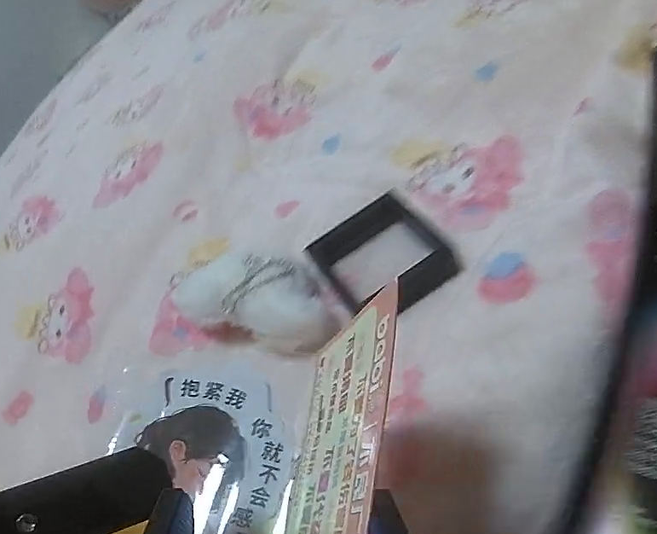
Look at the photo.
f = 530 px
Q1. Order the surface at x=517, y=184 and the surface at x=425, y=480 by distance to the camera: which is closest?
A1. The surface at x=425, y=480

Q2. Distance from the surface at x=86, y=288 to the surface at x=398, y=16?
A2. 39.7 centimeters

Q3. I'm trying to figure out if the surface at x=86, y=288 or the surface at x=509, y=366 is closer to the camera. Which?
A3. The surface at x=509, y=366

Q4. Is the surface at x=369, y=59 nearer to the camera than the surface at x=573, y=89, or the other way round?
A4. The surface at x=573, y=89

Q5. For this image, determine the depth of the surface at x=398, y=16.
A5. 49.1 centimeters

